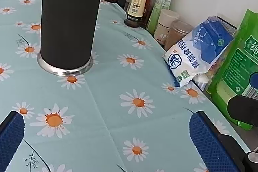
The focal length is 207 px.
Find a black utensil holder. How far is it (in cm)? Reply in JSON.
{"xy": [70, 26], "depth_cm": 34.7}
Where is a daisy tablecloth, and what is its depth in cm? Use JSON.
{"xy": [107, 121], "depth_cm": 32.3}
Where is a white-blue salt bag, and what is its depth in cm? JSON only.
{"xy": [199, 50], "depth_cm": 44.1}
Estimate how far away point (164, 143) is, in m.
0.301
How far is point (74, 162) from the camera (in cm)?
25.1
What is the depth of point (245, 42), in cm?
34.4
